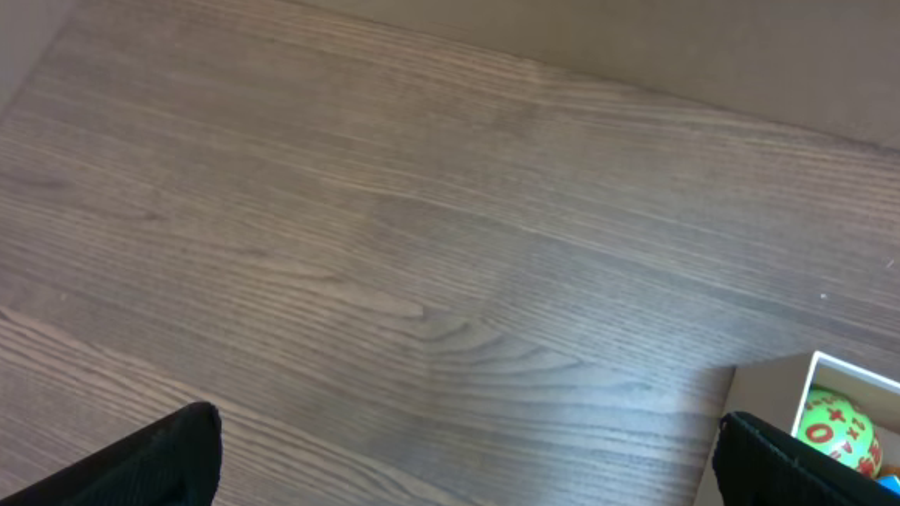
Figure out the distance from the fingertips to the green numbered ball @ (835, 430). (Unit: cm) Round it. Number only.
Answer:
32
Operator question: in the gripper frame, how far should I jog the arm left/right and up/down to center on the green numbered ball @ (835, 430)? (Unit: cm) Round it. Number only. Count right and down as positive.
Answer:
(22, 16)
